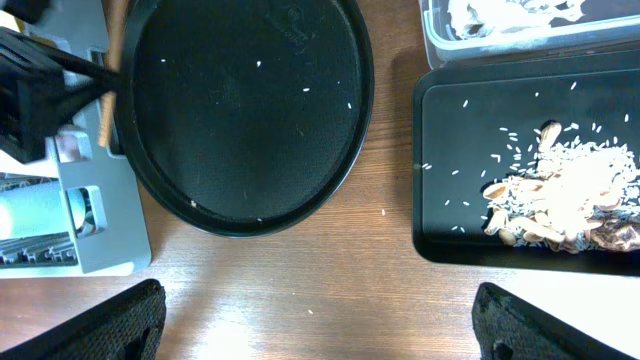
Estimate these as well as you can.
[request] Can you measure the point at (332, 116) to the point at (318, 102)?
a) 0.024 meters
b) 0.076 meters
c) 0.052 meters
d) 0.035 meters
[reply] a) 0.024 meters
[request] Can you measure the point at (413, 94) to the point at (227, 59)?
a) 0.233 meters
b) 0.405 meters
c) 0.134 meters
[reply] a) 0.233 meters
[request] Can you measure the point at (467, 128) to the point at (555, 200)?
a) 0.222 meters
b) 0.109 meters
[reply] b) 0.109 meters
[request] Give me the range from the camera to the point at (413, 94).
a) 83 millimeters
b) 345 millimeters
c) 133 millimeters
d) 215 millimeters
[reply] b) 345 millimeters
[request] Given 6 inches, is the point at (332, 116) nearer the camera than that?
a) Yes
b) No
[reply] b) No
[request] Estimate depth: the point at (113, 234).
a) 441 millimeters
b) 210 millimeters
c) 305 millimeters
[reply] a) 441 millimeters
